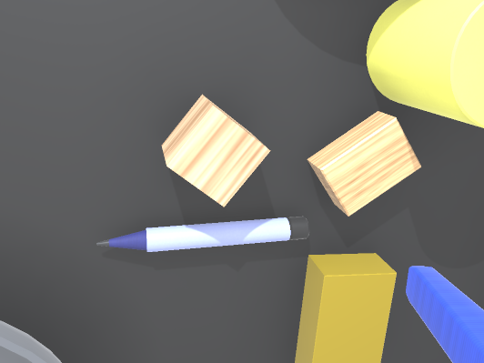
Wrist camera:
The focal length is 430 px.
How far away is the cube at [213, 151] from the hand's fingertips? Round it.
3 inches
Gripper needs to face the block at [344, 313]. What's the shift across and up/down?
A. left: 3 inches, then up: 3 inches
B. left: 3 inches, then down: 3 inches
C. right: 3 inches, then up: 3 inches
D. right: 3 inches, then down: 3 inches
D
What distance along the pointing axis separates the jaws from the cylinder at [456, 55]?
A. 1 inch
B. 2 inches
B
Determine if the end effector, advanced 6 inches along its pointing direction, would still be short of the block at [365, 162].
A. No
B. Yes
A
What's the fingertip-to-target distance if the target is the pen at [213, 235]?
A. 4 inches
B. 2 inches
A
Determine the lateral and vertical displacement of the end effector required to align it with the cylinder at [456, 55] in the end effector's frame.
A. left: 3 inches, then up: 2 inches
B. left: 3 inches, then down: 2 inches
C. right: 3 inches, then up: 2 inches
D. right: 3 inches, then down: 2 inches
C
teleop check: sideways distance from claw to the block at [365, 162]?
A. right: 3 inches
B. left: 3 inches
A
